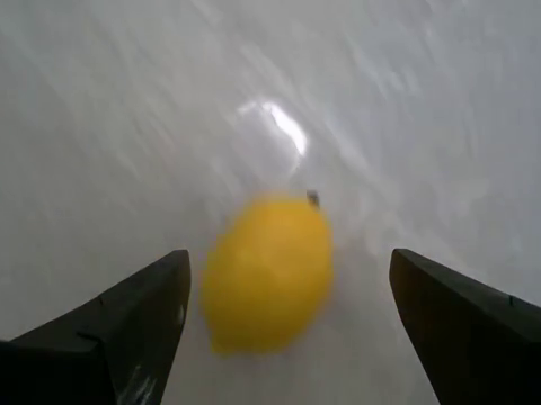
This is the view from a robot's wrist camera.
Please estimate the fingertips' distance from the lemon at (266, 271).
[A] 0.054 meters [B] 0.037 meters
[B]
